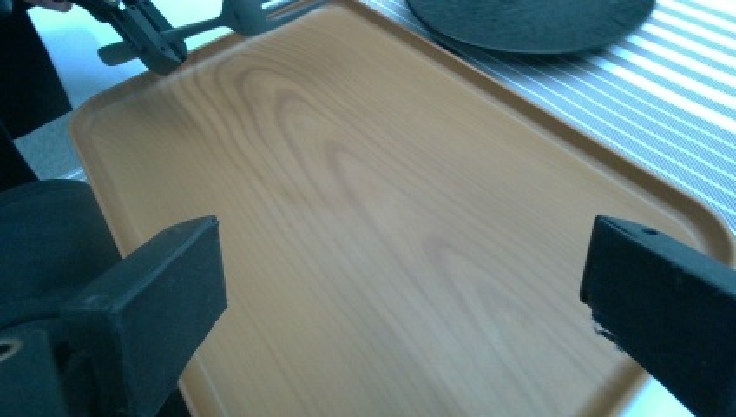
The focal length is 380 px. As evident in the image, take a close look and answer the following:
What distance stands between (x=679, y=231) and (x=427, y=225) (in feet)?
0.448

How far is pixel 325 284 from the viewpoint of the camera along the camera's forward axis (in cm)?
20.4

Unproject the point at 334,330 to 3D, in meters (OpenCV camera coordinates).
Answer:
(-0.017, 0.062, 0.189)

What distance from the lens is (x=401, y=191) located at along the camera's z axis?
0.235 m

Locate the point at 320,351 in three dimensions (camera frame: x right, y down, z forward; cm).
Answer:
(-2.3, 7.0, 18.4)

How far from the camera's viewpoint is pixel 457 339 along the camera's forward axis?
18.3cm

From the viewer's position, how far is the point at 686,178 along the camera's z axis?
0.750 feet

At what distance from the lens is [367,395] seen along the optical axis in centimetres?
17.1

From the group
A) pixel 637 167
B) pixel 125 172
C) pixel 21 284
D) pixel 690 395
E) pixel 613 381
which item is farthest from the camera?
pixel 125 172

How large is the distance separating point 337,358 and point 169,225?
0.446 feet

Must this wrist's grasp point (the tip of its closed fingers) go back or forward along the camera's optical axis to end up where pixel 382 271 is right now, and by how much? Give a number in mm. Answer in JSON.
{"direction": "forward", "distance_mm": 93}

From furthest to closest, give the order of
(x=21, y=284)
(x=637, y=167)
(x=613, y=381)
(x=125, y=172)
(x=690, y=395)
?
(x=125, y=172) → (x=637, y=167) → (x=21, y=284) → (x=613, y=381) → (x=690, y=395)

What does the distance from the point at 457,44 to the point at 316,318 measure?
0.825 feet

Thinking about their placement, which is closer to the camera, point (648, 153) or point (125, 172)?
point (648, 153)

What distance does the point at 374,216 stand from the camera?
226mm

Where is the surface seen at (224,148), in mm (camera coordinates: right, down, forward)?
(-101, -42, 268)

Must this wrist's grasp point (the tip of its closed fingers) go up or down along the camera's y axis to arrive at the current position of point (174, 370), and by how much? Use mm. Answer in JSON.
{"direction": "down", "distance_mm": 25}

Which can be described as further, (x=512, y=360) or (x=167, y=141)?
(x=167, y=141)

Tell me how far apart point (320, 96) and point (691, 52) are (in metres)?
0.290

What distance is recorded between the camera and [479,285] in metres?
0.197

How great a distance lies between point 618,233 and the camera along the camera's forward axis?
3.25 inches

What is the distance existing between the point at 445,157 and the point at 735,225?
0.540 ft

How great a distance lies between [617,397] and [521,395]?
0.039 m

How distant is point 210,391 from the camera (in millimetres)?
175

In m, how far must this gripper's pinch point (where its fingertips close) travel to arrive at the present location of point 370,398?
0.099

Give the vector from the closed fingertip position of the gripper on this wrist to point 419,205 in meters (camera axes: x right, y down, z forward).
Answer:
(0.022, -0.008, 0.115)

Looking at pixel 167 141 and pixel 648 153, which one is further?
pixel 167 141
